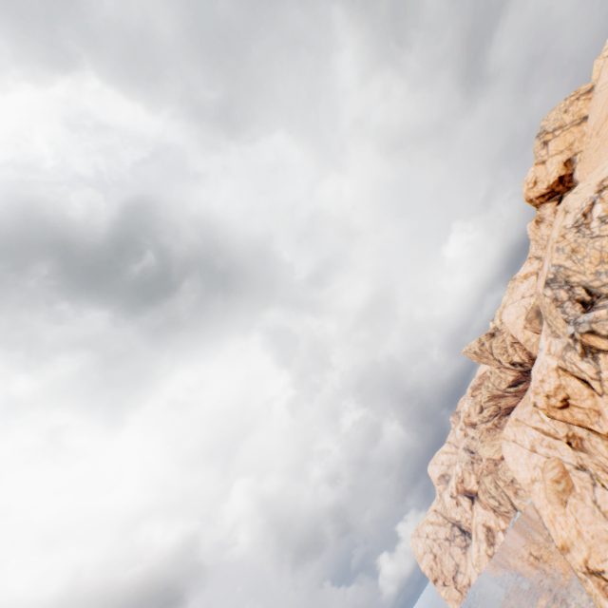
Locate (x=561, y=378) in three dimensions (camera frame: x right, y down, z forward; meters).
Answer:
(21.00, 6.07, 24.75)

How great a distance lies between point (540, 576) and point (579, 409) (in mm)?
74037

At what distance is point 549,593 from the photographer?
59000 millimetres

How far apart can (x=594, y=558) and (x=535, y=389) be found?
91.5ft

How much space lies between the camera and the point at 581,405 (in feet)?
80.0

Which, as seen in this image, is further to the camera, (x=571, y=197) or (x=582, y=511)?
(x=582, y=511)

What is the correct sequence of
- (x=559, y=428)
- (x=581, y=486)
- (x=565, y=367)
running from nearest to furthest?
(x=565, y=367)
(x=559, y=428)
(x=581, y=486)

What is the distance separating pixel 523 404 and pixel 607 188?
103 feet

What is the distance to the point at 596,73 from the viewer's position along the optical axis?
144 ft

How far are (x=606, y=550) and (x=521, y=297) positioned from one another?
3248 cm

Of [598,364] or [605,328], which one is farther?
[598,364]

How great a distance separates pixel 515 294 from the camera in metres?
50.8

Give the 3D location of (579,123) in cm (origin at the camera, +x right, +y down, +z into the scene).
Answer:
(3328, -2182, 3666)

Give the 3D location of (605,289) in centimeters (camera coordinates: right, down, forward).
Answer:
(2090, -102, 2106)

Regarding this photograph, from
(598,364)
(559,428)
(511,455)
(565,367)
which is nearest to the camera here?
(598,364)

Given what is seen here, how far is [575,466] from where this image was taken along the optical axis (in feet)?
121

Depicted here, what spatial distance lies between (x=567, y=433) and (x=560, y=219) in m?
20.1

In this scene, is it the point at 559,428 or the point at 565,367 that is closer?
the point at 565,367

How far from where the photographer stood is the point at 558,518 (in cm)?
3956

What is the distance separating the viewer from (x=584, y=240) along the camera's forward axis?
2112cm

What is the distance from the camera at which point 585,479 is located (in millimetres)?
36312

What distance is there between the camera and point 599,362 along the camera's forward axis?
70.0 feet

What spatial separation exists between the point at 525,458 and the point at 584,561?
1153cm
